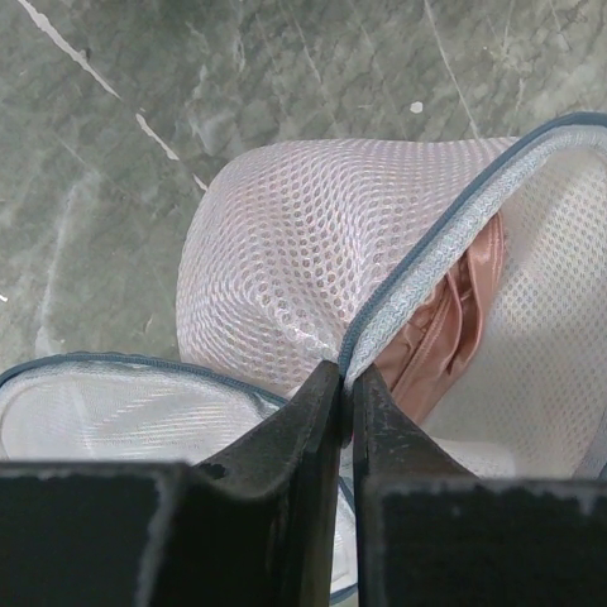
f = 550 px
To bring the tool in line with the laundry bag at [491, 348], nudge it right.
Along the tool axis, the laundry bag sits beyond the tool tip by 63 mm.
